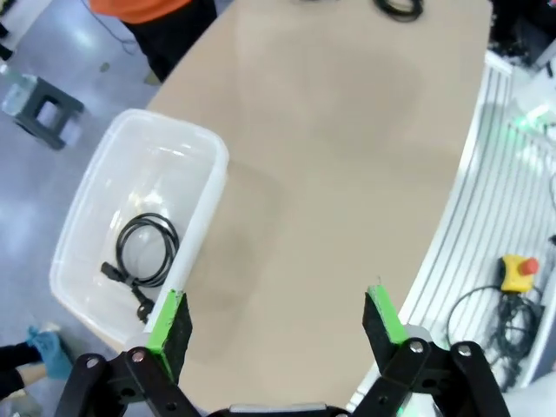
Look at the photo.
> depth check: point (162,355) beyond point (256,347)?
no
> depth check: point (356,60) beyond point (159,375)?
yes
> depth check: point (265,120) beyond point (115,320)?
yes
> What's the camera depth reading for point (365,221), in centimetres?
The depth is 50.9 cm.
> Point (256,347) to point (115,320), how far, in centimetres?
23.4 cm
